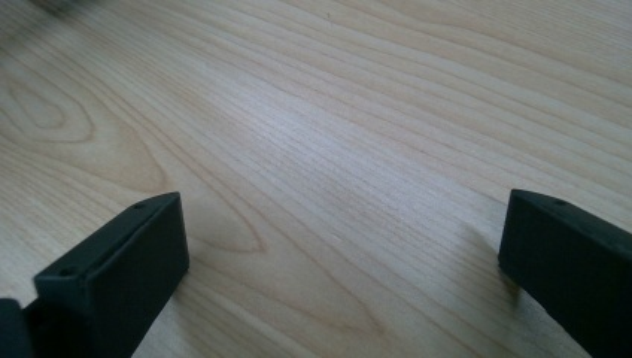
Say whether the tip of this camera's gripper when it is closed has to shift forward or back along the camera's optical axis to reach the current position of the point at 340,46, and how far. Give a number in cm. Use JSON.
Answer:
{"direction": "forward", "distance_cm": 3.1}

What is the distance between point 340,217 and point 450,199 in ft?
0.12

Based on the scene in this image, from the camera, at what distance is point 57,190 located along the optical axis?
0.365 ft

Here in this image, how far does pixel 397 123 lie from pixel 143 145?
9.7 cm

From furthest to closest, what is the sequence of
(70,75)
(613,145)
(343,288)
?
(70,75), (613,145), (343,288)

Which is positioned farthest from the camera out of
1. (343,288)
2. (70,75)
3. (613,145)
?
(70,75)

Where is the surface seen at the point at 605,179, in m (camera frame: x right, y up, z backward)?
(0.099, 0.000, -0.110)

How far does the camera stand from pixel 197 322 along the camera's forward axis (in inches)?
3.55

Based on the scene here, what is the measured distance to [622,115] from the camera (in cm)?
12.2

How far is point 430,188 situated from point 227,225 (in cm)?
6.9

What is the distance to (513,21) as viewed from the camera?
0.15 metres

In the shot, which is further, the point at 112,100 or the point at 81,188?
the point at 112,100

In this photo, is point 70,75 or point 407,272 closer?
point 407,272

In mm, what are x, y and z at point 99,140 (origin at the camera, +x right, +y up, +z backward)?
(-83, 14, -124)

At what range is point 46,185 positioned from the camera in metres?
0.11

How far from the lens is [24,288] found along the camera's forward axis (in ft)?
0.31

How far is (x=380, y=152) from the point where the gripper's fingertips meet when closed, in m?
0.02

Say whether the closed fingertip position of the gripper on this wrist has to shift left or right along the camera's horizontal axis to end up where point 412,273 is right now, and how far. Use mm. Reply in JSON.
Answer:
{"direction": "right", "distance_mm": 20}

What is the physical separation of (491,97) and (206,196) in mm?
115

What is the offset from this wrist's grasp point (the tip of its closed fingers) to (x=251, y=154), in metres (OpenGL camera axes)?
(-0.032, 0.015, -0.007)

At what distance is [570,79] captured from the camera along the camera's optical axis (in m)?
0.13

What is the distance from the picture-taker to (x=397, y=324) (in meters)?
0.09

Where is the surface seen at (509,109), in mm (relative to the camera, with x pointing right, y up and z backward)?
(75, 27, -125)

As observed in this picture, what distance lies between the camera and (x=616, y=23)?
0.467 ft

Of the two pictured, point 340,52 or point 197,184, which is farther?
point 340,52

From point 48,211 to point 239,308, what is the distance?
0.07 meters
